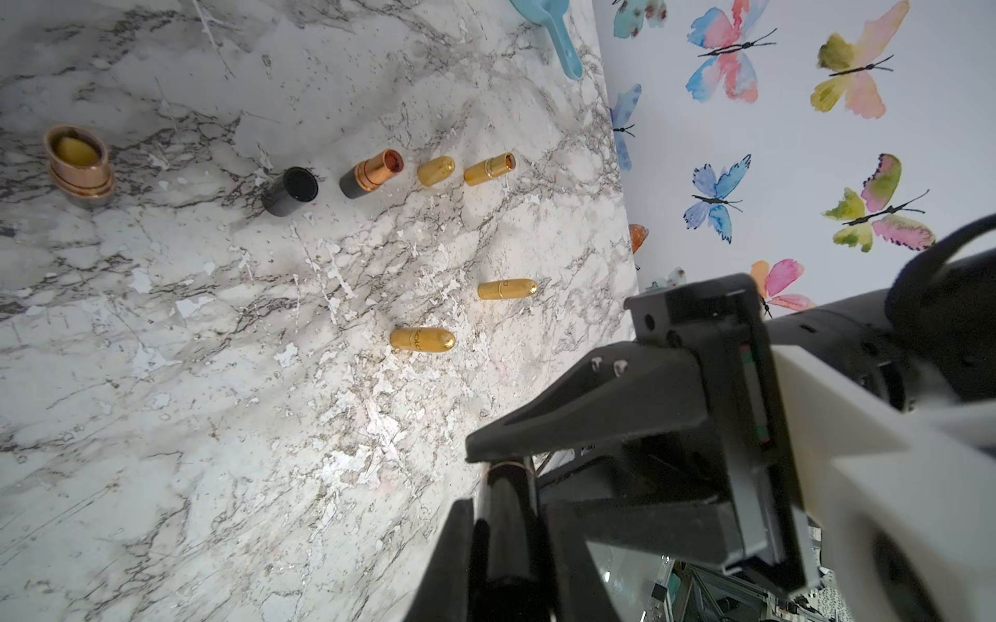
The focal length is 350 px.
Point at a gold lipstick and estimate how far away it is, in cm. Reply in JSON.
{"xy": [489, 169], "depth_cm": 34.7}
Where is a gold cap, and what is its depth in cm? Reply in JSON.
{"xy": [420, 340], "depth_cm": 27.8}
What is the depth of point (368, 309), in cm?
29.1
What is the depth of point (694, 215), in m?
0.685
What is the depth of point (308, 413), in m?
0.257
